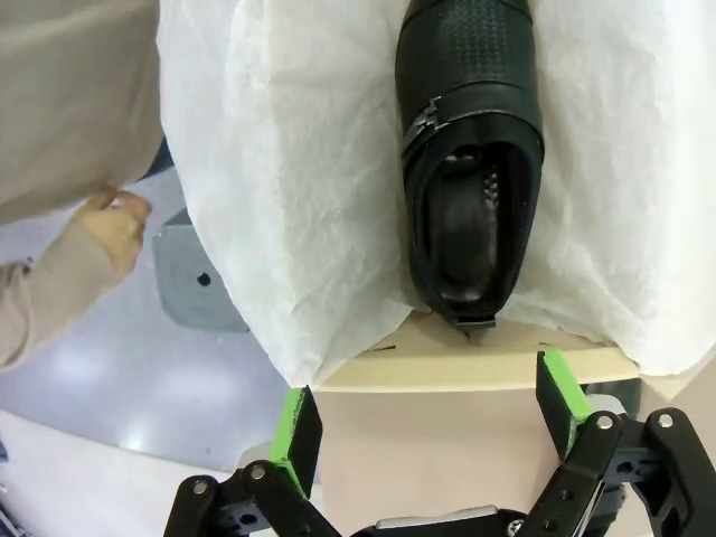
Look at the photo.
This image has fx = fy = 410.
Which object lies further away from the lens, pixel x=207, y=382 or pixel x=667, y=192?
It would be pixel x=207, y=382.

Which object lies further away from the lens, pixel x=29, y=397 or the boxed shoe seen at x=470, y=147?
It would be pixel x=29, y=397.

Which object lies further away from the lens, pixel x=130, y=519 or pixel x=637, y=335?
It would be pixel x=130, y=519.

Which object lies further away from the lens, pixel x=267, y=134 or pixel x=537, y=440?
It would be pixel x=537, y=440.

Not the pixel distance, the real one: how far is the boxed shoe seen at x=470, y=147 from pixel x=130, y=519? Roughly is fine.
Best guess: 278 centimetres.

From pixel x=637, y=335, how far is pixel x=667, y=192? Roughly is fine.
They're about 8 centimetres apart.

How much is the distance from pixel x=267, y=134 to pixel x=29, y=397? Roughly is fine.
About 263 centimetres.

